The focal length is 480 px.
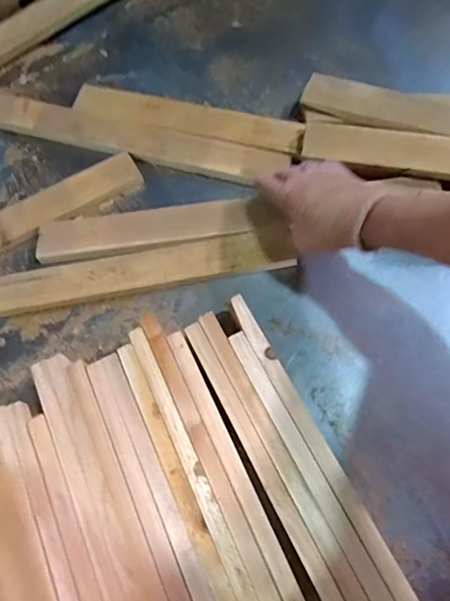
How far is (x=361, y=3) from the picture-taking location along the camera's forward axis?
78.7 cm

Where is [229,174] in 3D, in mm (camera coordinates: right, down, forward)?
(7, -171, 646)

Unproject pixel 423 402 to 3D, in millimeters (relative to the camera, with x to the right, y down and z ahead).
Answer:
(222, 114, 532)

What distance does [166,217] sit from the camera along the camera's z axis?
24.51 inches

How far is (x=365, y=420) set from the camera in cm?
52.5

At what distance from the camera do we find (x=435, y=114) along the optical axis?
0.627m

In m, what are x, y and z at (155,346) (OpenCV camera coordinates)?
(-0.077, 0.050, 0.524)

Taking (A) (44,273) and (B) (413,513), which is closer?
(B) (413,513)

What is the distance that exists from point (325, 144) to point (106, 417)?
441 millimetres

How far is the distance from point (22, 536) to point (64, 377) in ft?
0.527

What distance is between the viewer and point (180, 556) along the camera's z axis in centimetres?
44.5

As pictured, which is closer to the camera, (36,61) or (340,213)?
(340,213)

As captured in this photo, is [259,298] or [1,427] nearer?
[1,427]

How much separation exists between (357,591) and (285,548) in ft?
0.229

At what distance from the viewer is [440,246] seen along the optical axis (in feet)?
1.383

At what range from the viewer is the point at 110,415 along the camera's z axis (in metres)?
0.503

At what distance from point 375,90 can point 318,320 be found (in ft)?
1.095

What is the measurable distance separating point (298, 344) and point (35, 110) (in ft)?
1.733

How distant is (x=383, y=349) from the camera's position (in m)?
0.556

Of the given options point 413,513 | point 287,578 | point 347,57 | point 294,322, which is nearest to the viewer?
point 287,578

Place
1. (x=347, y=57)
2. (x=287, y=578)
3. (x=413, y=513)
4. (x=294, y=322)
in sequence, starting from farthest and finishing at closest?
(x=347, y=57) → (x=294, y=322) → (x=413, y=513) → (x=287, y=578)

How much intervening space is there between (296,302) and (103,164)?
33.2cm

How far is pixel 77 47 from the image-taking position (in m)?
0.796
